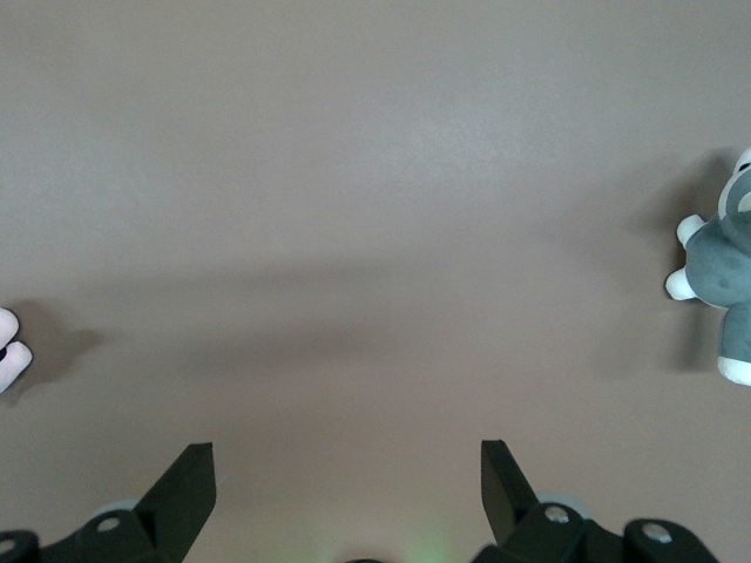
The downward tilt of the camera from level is 79 deg.
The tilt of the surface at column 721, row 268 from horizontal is 63 deg.
